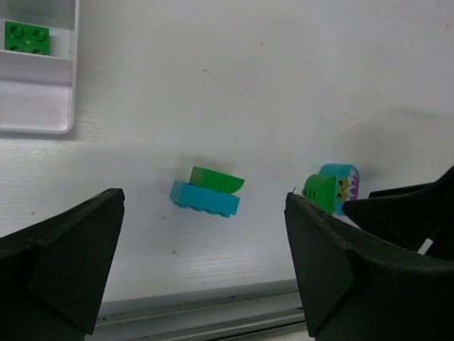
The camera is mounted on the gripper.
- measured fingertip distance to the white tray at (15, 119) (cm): 21.5
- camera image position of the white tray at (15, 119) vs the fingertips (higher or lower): higher
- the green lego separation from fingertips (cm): 21.8
